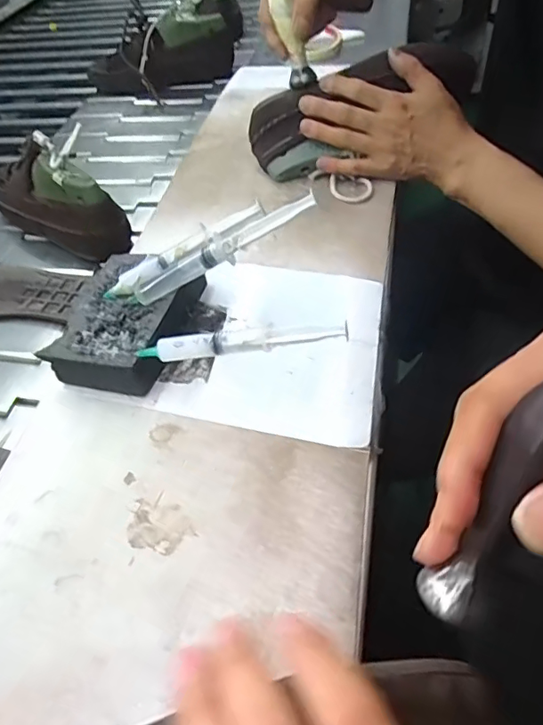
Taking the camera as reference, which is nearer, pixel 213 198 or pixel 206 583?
pixel 206 583

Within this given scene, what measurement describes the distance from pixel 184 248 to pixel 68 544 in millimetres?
227

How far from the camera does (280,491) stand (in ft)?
1.11

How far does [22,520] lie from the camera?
0.34 metres

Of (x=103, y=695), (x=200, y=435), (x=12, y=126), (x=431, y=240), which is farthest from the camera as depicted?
(x=12, y=126)

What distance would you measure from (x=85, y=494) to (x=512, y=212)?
0.47m

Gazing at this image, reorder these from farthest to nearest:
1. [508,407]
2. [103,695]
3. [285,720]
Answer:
[103,695], [508,407], [285,720]

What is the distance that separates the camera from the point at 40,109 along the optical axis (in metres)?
0.95

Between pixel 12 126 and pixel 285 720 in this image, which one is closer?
pixel 285 720

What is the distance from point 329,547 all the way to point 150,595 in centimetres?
10.6

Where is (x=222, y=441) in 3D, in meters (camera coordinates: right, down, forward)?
(-0.034, 0.055, 0.368)

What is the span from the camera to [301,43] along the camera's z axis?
1.798 ft

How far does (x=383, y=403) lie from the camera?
385 millimetres

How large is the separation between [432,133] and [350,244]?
158 mm

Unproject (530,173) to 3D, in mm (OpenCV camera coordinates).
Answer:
(256, -188, 527)

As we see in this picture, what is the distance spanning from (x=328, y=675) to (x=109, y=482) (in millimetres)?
218

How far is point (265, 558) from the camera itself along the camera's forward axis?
31.2 cm

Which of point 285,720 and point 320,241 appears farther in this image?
point 320,241

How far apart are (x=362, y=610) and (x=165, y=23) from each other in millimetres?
962

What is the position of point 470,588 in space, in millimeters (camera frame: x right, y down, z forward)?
(75, 85, 201)

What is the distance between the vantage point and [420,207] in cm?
72.2

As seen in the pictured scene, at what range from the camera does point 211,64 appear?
0.94 meters

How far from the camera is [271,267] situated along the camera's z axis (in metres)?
0.49
